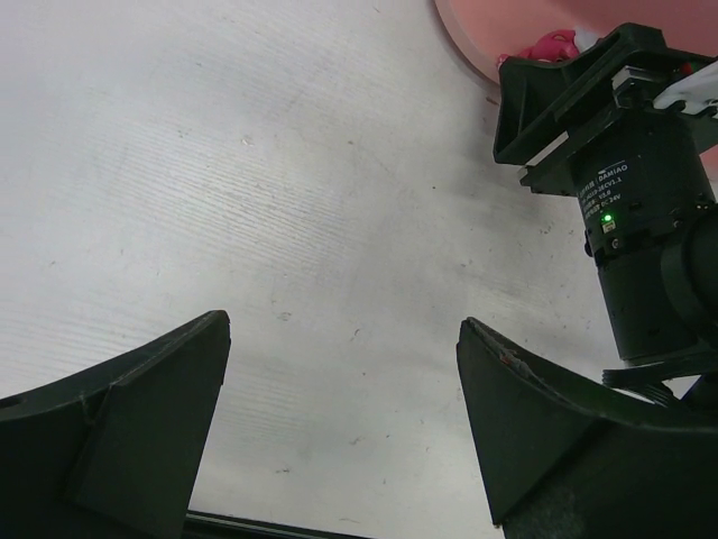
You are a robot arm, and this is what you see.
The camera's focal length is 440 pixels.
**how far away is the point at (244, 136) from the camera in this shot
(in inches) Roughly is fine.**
11 inches.

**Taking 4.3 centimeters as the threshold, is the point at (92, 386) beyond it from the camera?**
Yes.

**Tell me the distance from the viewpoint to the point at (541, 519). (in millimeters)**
82 millimeters.

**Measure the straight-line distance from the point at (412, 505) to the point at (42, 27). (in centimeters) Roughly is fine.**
40 centimeters.

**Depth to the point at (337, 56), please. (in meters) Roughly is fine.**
0.31 meters.

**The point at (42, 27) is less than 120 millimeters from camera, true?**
No.

